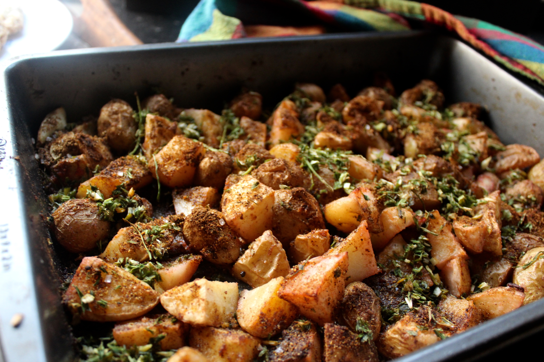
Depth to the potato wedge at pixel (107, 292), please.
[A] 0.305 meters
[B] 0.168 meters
A
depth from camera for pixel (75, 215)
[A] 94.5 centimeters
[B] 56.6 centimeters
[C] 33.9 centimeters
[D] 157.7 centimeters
C
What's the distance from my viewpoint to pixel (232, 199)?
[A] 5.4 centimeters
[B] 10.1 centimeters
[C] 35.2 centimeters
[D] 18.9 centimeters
C
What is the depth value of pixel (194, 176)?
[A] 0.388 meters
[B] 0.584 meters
A
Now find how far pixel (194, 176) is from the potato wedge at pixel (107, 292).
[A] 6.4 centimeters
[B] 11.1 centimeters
B
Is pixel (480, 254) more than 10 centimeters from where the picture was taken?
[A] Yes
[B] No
A
